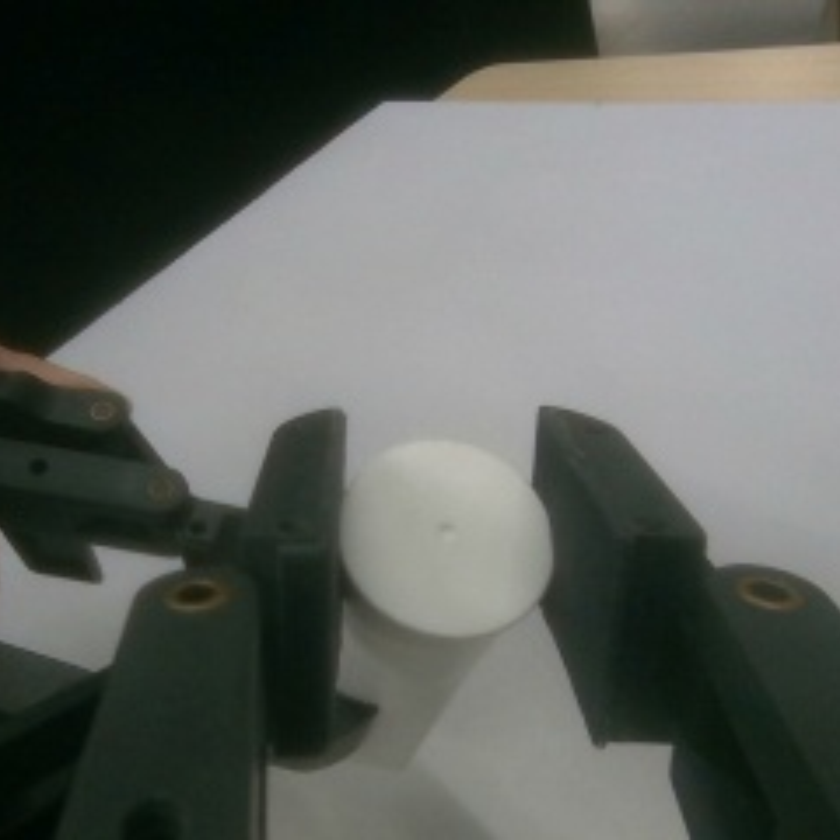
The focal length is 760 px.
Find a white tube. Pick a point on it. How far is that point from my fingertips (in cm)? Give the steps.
Where the fingertips would meet: pixel (434, 464), depth ~ 11.2 cm
White tube: pixel (449, 561), depth ~ 8.5 cm
Ahead = object depth - fingertip depth = 8.5 - 11.2 = -2.7 cm
Right of the fingertips ~ 0.0 cm
Down from the fingertips ~ 0.9 cm
Distance = sqrt(ahead**2 + right**2 + down**2) = sqrt((-2.7)**2 + 0.0**2 + 0.9**2) = 2.8 cm
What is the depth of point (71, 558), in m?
0.166
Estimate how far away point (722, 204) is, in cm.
30.9
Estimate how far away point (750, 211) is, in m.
0.298
